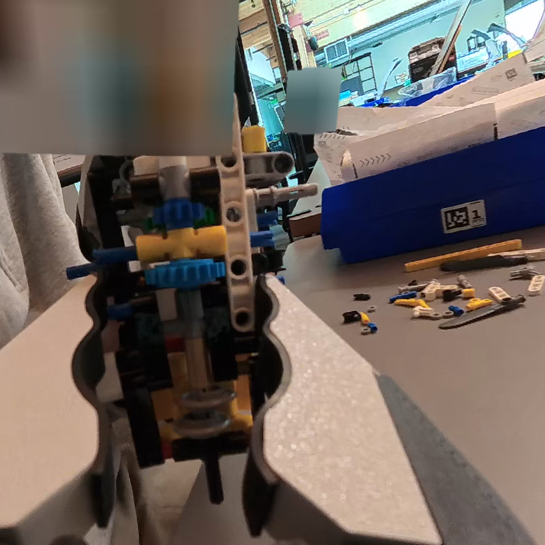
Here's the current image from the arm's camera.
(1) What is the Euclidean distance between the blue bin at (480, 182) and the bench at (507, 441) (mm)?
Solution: 347
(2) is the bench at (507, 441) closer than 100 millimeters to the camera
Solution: no
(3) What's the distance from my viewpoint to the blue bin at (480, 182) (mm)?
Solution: 531
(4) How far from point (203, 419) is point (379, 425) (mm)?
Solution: 69
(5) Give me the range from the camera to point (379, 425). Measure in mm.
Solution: 82
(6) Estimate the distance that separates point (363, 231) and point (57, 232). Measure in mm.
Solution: 369
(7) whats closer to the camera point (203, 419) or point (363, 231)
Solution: point (203, 419)
